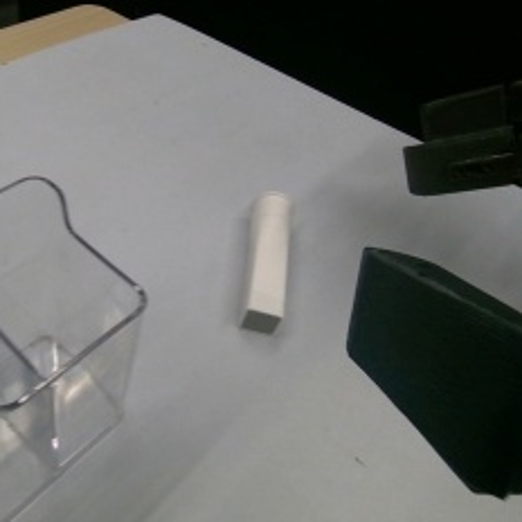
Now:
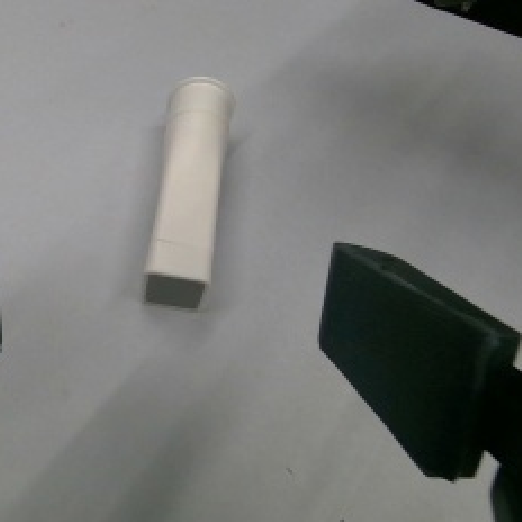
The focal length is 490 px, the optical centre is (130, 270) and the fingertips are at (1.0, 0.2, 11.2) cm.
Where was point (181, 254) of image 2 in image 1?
[266, 299]
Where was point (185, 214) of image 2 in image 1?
[268, 275]
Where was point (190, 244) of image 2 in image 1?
[271, 293]
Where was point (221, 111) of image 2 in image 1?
[287, 214]
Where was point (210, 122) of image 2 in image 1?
[281, 221]
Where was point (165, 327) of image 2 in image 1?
[252, 344]
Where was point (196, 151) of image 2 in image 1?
[273, 239]
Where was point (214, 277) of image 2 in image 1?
[285, 315]
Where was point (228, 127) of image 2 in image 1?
[291, 224]
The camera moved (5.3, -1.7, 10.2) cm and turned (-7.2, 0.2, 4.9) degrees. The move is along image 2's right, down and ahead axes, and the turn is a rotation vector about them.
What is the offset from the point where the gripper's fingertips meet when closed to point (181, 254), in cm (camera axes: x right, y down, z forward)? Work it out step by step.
Match in image 1: (266, 299)
Lens distortion: small
With the camera's turn undone = (266, 299) rotated by (7.2, -0.2, -4.9) degrees = (264, 226)
Parallax in x = 264 - 181 = 83 px
Pixels from centre = 264 - 130 = 134 px
Depth = (focal length * move right - pixels from centre * move ahead) / parallax = (490 * 5.3 - 134 * 10.2) / 83 = (2597 - 1366.8) / 83 = 1230.2 / 83 = 14.8 cm
Right of the camera = (x - centre x) * depth / focal length = (181 - 130) * 14.8 / 490 = 1.5 cm
Down from the camera = (y - centre y) * depth / focal length = (254 - 270) * 14.8 / 490 = -0.5 cm
From the fingertips = (right, down, depth) - fingertips = (1.5, -0.5, 14.8) - (1.0, 0.2, 11.2) = (0.5, -0.7, 3.6) cm
Between the fingers? no
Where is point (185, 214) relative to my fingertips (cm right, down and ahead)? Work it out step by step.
Match in image 1: (268, 275)
Lens distortion: small
With the camera's turn undone = (268, 275) rotated by (7.2, -0.2, -4.9) degrees = (265, 201)
Parallax in x = 265 - 185 = 80 px
Pixels from centre = 265 - 130 = 135 px
Depth = (focal length * move right - pixels from centre * move ahead) / parallax = (490 * 5.3 - 135 * 10.2) / 80 = (2597 - 1377) / 80 = 1220 / 80 = 15.2 cm
Right of the camera = (x - centre x) * depth / focal length = (185 - 130) * 15.2 / 490 = 1.7 cm
Down from the camera = (y - centre y) * depth / focal length = (214 - 270) * 15.2 / 490 = -1.7 cm
From the fingertips = (right, down, depth) - fingertips = (1.7, -1.7, 15.2) - (1.0, 0.2, 11.2) = (0.7, -1.9, 4.0) cm
Between the fingers? no
